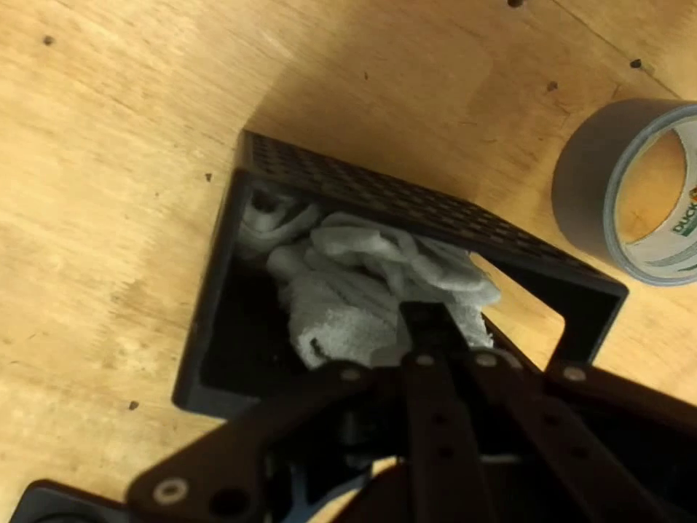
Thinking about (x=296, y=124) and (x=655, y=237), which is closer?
(x=296, y=124)

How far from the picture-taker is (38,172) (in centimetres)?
25.9

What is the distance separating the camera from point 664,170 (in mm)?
319

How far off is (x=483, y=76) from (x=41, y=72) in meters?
0.218

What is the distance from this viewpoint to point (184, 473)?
8.8cm

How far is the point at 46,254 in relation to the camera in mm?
273

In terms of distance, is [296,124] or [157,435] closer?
[296,124]

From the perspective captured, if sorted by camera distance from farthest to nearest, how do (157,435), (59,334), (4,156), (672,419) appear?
(157,435), (59,334), (4,156), (672,419)

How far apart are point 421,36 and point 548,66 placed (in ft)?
0.233

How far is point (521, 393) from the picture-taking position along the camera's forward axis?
10.9 centimetres

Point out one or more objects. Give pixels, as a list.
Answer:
- light grey towel (340, 291)

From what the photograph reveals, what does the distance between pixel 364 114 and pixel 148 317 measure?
162mm

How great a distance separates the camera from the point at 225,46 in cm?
25.5

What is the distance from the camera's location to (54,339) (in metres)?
0.289

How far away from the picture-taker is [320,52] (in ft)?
0.866

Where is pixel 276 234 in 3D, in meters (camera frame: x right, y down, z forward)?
(-0.035, -0.013, 0.254)

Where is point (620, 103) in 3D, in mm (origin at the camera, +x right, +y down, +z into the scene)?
(147, -86, 296)

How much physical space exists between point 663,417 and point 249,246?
18.9cm
